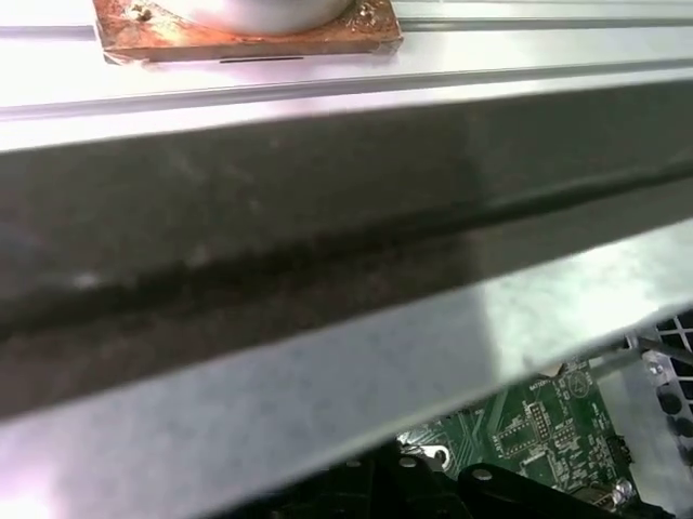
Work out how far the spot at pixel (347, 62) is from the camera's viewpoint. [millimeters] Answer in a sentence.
The spot at pixel (347, 62) sits 236 mm from the camera.
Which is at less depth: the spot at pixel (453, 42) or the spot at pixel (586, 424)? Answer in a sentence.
Comparing how far the spot at pixel (453, 42) and the spot at pixel (586, 424) are from the camera, the nearer is the spot at pixel (586, 424).
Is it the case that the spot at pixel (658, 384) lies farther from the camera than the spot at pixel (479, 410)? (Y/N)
Y
